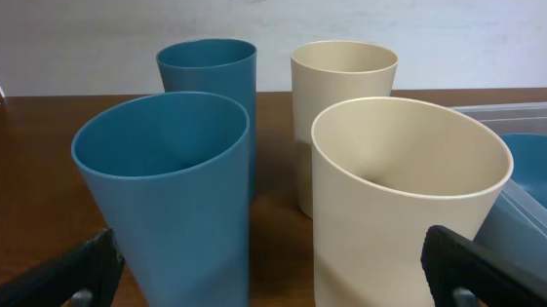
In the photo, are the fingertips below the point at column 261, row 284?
Nope.
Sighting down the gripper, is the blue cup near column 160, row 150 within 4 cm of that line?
Nope
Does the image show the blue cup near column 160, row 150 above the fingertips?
Yep.
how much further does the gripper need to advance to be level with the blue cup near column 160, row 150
4 in along the approach axis.
